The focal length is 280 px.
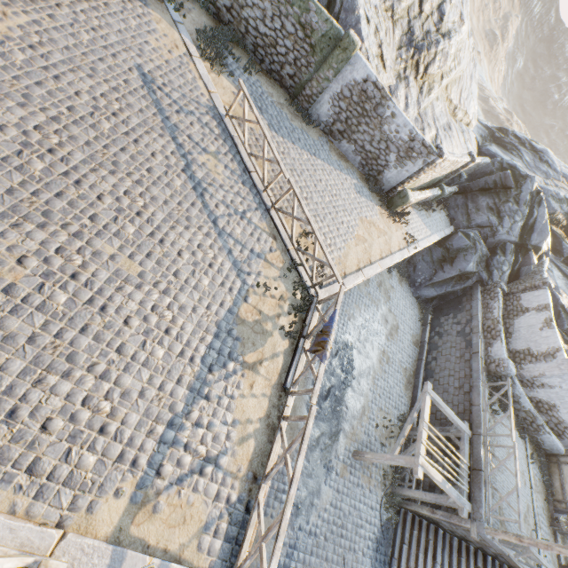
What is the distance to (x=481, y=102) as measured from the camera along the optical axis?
70312 millimetres

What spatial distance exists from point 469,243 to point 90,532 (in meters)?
21.5

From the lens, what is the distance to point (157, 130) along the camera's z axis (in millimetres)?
7766

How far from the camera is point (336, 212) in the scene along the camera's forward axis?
11.7 meters

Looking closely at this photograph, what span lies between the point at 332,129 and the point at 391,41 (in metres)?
6.76

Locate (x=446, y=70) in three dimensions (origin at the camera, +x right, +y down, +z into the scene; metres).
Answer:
(10.51, -13.77, 18.33)

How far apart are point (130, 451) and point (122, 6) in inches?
478

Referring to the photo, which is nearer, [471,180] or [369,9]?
[369,9]

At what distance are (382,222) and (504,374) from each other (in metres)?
9.79

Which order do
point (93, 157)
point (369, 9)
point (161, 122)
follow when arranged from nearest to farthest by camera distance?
point (93, 157), point (161, 122), point (369, 9)

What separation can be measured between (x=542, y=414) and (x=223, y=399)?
17.4 metres

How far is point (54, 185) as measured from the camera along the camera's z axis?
18.9ft

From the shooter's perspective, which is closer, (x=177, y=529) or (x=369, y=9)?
(x=177, y=529)

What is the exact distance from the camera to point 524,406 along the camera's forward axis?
47.4 feet

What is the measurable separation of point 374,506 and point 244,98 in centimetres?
1591

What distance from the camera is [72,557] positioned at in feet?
13.4

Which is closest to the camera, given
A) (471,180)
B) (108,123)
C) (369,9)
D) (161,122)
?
(108,123)

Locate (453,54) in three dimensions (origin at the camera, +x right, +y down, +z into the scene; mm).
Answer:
(10976, -14894, 18438)

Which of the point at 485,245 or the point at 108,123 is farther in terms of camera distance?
the point at 485,245

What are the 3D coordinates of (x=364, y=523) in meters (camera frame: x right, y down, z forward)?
(3.13, 9.32, 11.07)

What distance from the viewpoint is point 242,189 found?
8.91 metres

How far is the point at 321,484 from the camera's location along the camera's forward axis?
416 inches

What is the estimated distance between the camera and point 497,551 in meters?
10.5
